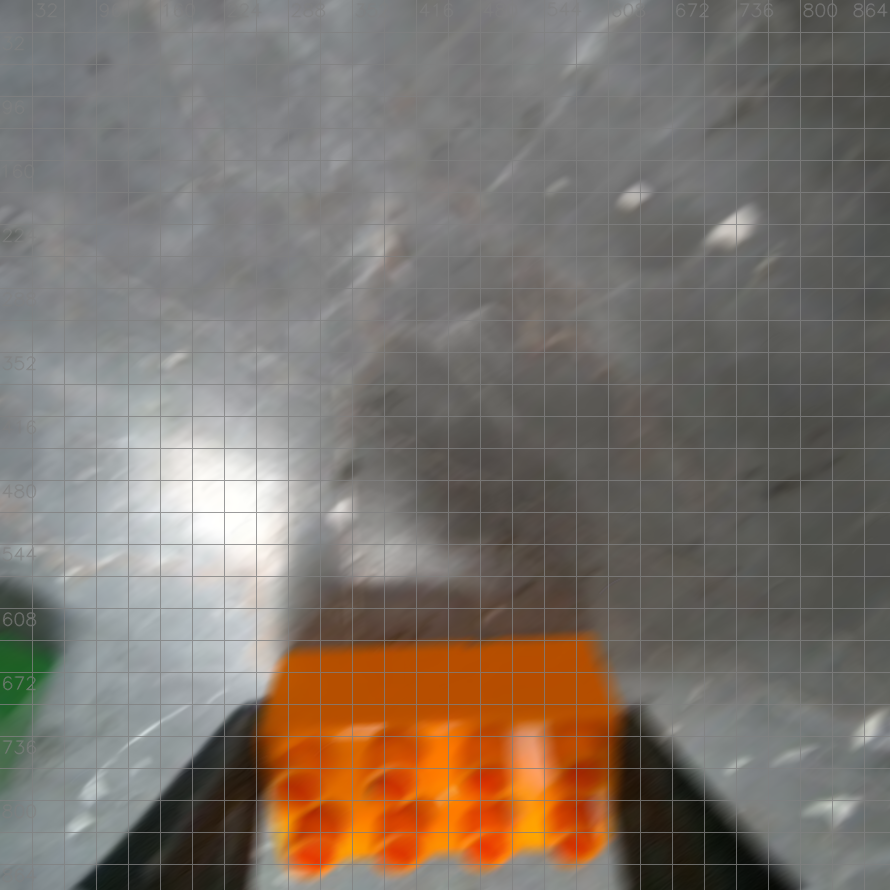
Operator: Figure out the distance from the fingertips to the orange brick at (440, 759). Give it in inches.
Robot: 0.4 inches.
